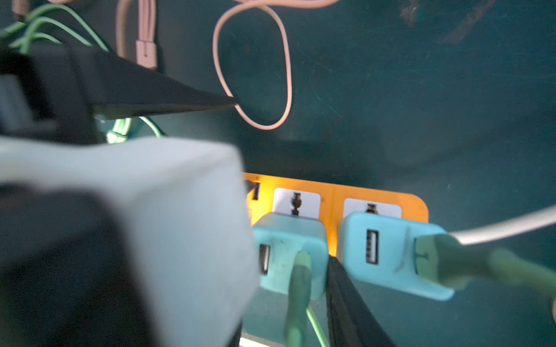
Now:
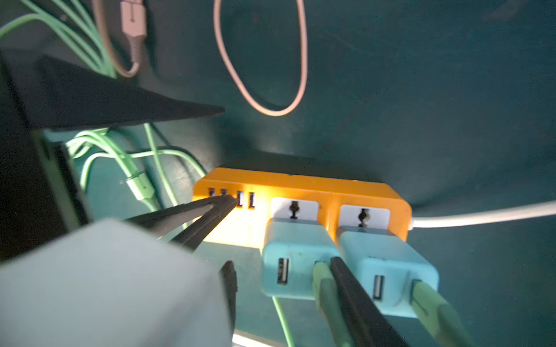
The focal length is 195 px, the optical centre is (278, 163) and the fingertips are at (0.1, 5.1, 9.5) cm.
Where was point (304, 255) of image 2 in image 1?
[286, 243]
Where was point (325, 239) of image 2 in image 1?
[319, 232]
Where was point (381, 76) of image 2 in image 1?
[356, 93]
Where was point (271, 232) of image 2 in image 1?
[261, 220]
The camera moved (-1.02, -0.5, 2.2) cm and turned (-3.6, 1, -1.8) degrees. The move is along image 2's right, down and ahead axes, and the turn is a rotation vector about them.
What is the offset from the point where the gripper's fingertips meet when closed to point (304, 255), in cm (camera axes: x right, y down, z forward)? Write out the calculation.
Match in image 1: (286, 243)
Lens distortion: small
Without the rotation = (286, 243) rotated by (3.6, -1, 1.8) degrees = (280, 229)
Parallax in y = 229 − 255 = -26 px
Pixels from centre = 229 − 163 = 66 px
Depth = (focal length × move down − pixels from centre × move ahead) / parallax = (195 × (-0.5) − 66 × 2.2) / (-26) = (-97.5 − 145.2) / (-26) = -242.7 / (-26) = 9.3 cm
Right of the camera ≈ 1.3 cm
Down from the camera ≈ 4.1 cm
From the fingertips = (right, down, depth) − fingertips = (1.3, 4.1, 9.3) − (0.1, 5.1, 9.5) = (1.2, -1.0, -0.2) cm
Between the fingers? yes
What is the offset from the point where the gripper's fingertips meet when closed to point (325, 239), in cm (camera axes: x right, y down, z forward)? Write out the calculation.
Match in image 1: (319, 232)
Lens distortion: small
Without the rotation = (319, 232) rotated by (3.6, -1, 1.8) degrees = (313, 219)
Parallax in y = 219 − 239 = -20 px
Pixels from centre = 219 − 163 = 56 px
Depth = (focal length × move down − pixels from centre × move ahead) / parallax = (195 × (-0.5) − 56 × 2.2) / (-20) = (-97.5 − 123.2) / (-20) = -220.7 / (-20) = 11.0 cm
Right of the camera ≈ 2.7 cm
Down from the camera ≈ 4.0 cm
From the fingertips = (right, down, depth) − fingertips = (2.7, 4.0, 11.0) − (0.1, 5.1, 9.5) = (2.6, -1.1, 1.5) cm
Between the fingers? no
